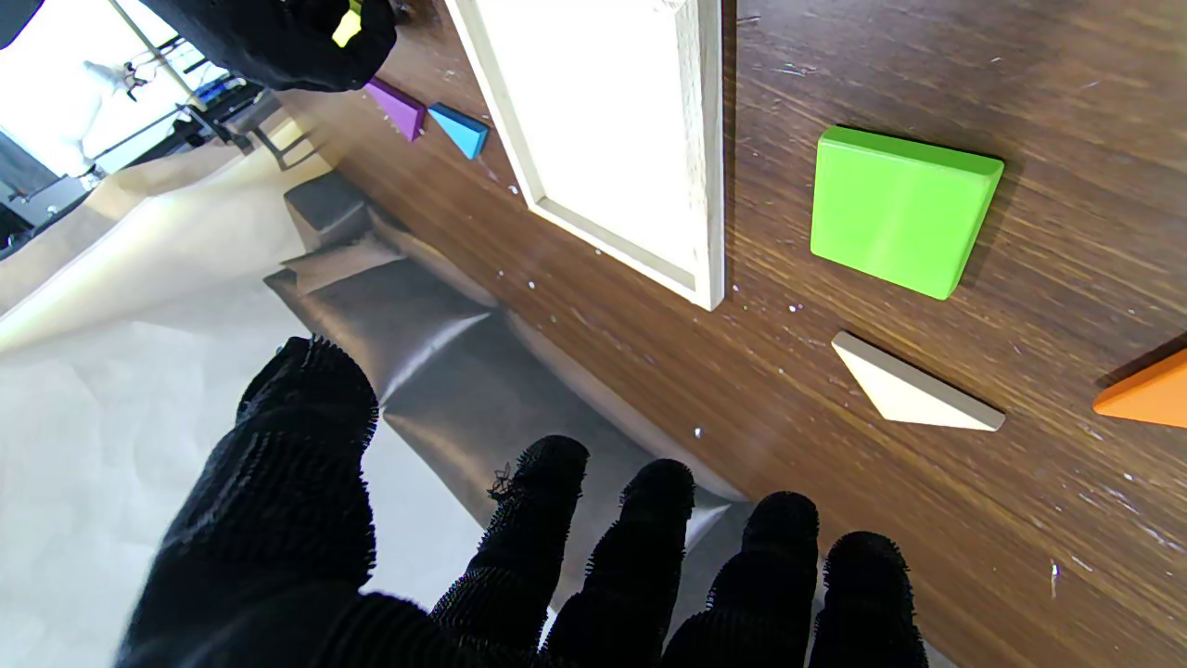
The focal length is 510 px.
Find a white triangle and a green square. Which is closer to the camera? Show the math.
White triangle: at (912, 397), depth ≈ 21.2 cm
Green square: at (904, 191), depth ≈ 15.1 cm
Depths: 15.1 < 21.2
Answer: green square
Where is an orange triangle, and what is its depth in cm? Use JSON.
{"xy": [1147, 397], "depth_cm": 13.8}
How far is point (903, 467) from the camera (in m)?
0.26
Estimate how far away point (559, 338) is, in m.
0.61
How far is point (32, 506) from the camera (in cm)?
71.3
